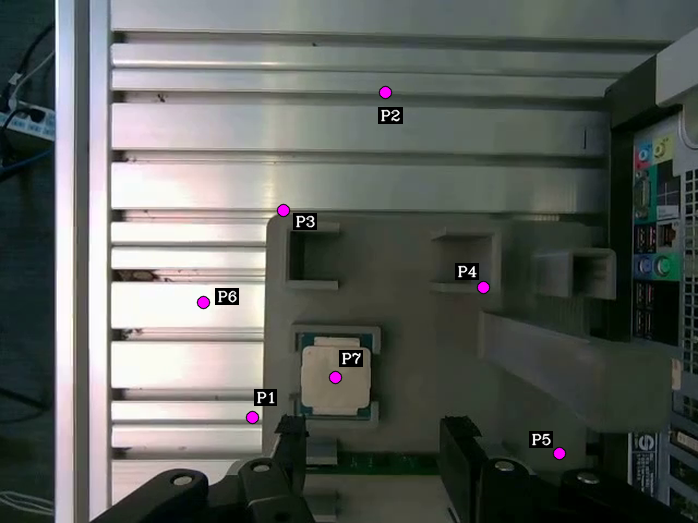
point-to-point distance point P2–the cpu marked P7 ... 7.5 in
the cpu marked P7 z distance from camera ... 10.5 in
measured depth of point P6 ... 11.3 in
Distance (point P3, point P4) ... 5.4 in
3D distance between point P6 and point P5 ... 10.2 in
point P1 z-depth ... 11.3 in
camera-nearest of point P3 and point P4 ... Point P4
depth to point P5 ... 11.3 in
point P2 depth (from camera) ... 11.4 in
